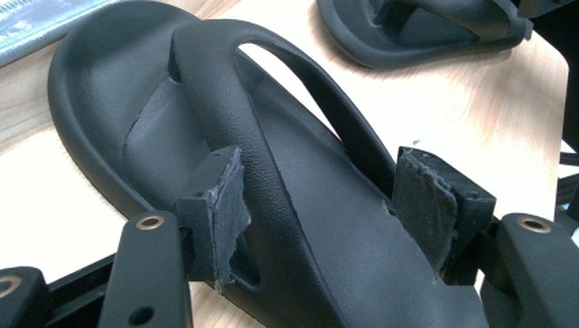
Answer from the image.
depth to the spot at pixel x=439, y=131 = 10.0 inches.
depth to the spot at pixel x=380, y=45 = 9.6 inches.
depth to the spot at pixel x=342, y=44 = 9.2 inches.
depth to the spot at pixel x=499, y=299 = 2.6 inches.
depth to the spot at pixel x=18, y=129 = 5.7 inches.
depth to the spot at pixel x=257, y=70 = 7.1 inches.
